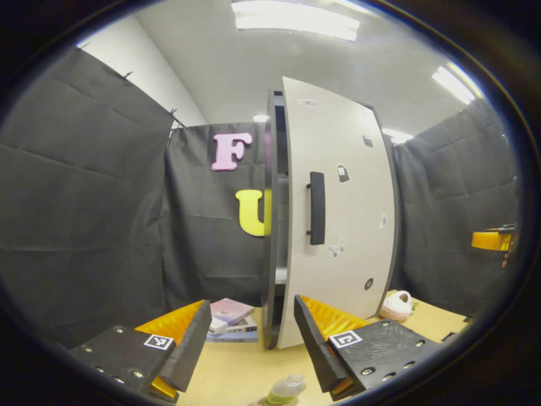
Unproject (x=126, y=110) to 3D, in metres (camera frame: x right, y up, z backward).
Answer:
(-0.793, 0.617, -0.641)

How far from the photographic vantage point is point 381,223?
409 mm

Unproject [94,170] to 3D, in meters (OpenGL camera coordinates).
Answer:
(-0.774, 0.172, -0.501)

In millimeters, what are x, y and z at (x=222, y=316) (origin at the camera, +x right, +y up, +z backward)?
(-167, -492, -542)

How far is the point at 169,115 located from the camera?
44.28 inches

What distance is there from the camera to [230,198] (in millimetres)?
1103

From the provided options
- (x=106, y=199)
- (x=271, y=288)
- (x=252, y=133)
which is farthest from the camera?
(x=252, y=133)

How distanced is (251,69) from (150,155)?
1921 mm

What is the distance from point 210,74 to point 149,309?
2.928m

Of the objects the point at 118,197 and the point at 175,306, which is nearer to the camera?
the point at 118,197

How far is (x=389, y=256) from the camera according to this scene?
16.38 inches

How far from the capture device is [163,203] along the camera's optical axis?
1.021 m

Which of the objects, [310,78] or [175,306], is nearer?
[175,306]

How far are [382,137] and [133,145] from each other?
1.194 meters

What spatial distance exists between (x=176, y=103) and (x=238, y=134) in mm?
1395

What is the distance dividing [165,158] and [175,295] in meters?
1.088

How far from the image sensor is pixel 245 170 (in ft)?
3.851

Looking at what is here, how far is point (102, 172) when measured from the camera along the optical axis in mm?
549

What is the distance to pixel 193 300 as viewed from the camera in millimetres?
894

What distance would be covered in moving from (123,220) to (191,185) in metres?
0.525

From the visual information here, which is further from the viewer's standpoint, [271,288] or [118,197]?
[118,197]

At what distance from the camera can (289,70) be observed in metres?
1.752

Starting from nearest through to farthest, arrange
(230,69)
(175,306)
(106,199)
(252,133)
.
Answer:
1. (106,199)
2. (175,306)
3. (252,133)
4. (230,69)
